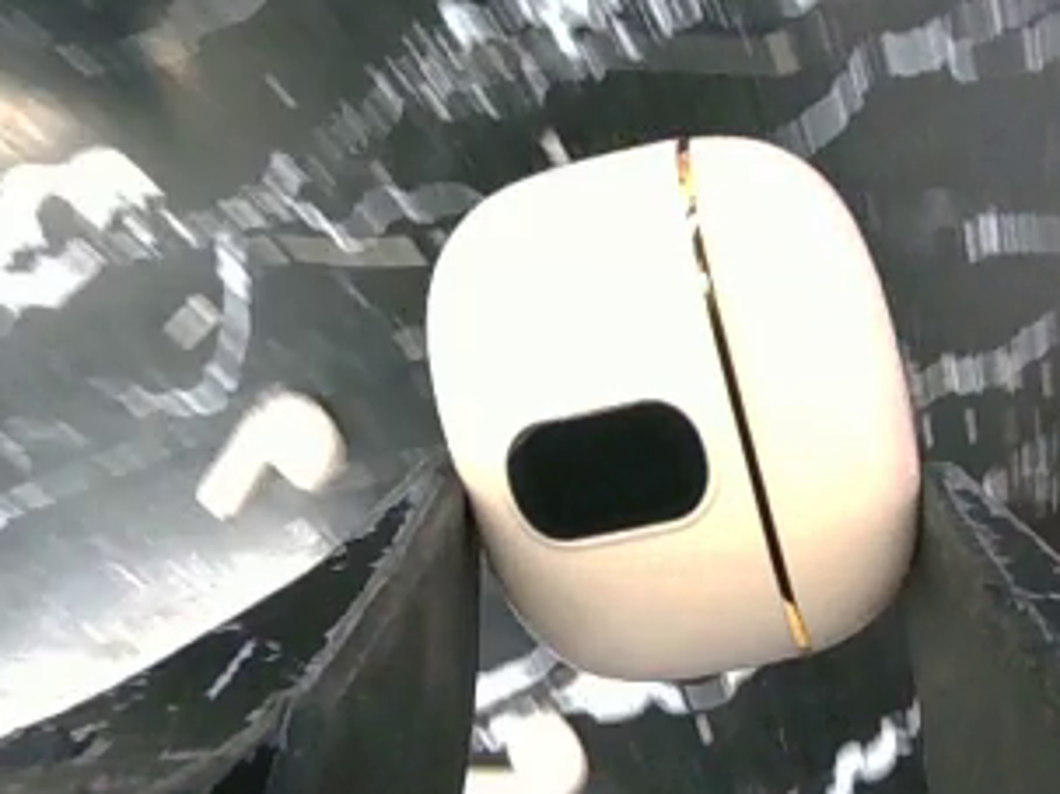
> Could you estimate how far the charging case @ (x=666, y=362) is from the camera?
Close to 0.12 meters.
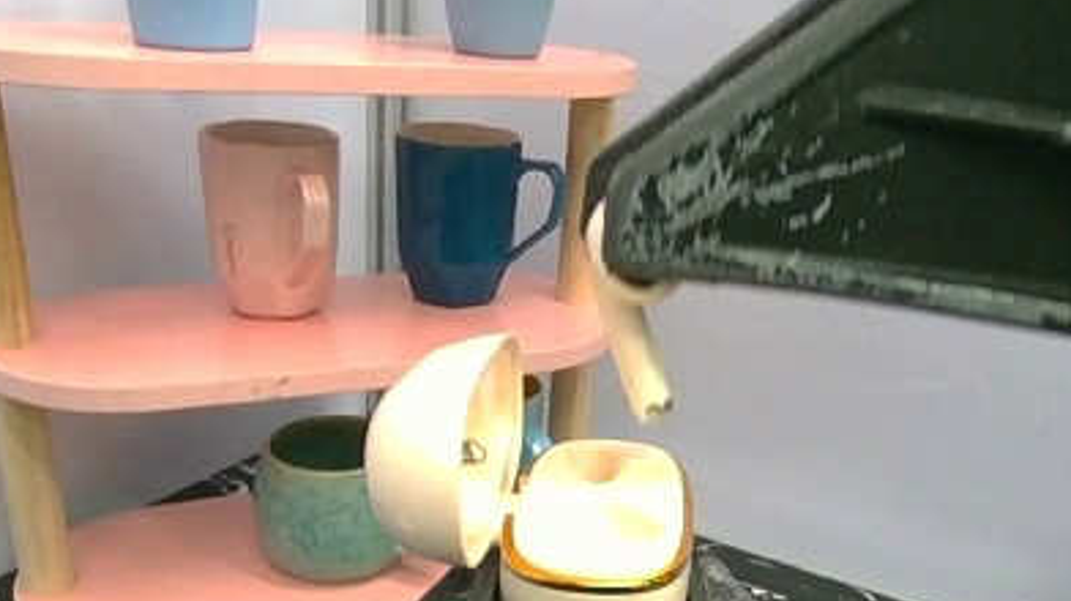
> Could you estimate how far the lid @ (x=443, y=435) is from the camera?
Close to 0.12 meters.
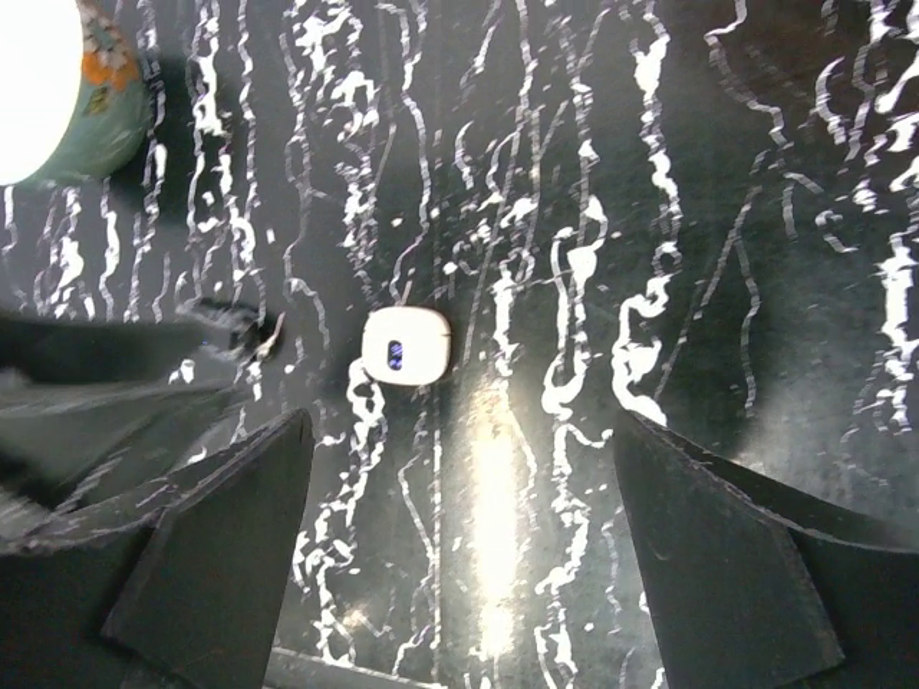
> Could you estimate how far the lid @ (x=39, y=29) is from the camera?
Close to 0.38 meters.
